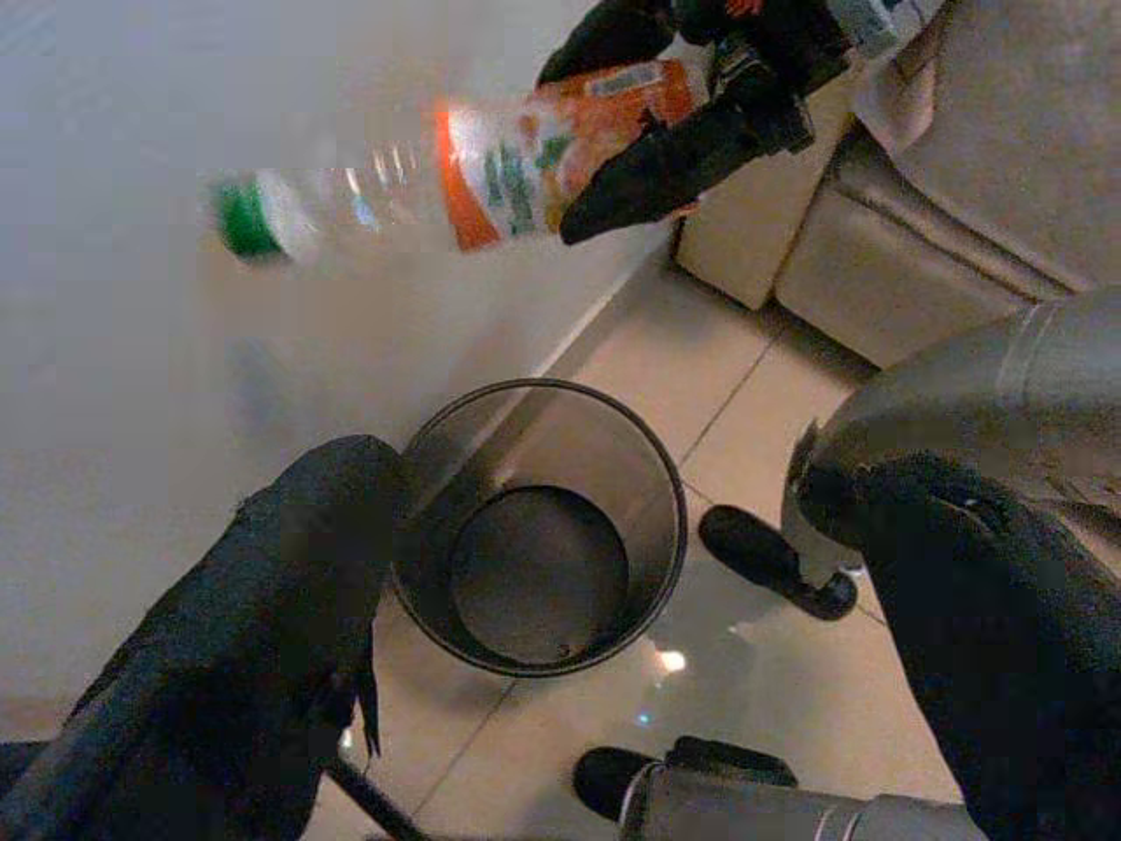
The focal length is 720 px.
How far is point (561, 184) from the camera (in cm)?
24.9
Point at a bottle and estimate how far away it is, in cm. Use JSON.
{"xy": [496, 174], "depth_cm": 24.9}
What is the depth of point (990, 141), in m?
0.616
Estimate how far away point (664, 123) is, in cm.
23.7
